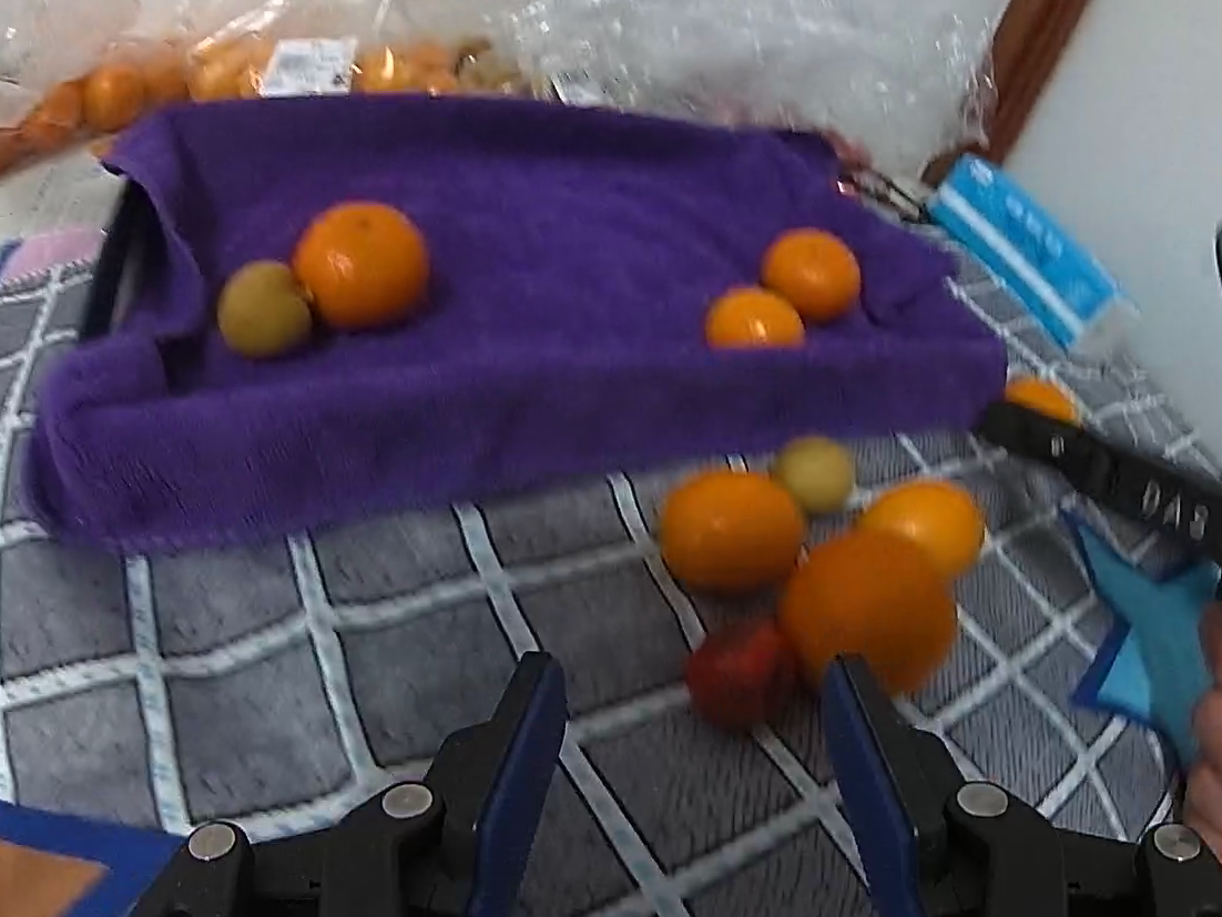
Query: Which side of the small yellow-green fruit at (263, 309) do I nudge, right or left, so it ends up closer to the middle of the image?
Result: left
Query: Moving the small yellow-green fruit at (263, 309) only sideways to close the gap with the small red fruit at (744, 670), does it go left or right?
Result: right
